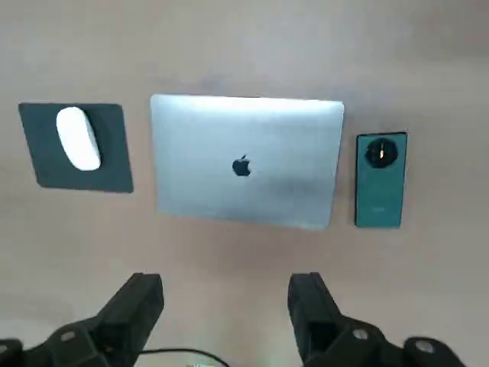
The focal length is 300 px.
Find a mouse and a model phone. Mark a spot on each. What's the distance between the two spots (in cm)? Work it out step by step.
Mouse: at (79, 138), depth ≈ 51.1 cm
Model phone: at (380, 180), depth ≈ 46.1 cm
Gap in the image plane ≈ 50.6 cm
Depth gap = 51.1 − 46.1 = 5.0 cm
Straight-line distance = √(gap in the image plane² + depth gap²) = √(50.6² + 5.0²) = 50.8 cm
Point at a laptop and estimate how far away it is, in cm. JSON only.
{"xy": [244, 160], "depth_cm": 48.9}
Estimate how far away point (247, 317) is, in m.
0.61
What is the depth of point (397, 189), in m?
0.46
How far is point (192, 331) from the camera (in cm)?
65.2
